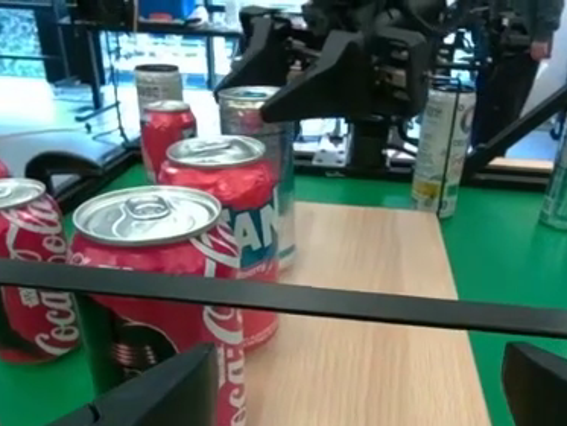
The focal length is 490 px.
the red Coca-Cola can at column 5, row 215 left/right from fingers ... 8.1 inches left
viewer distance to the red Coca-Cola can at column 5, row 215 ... 12.0 inches
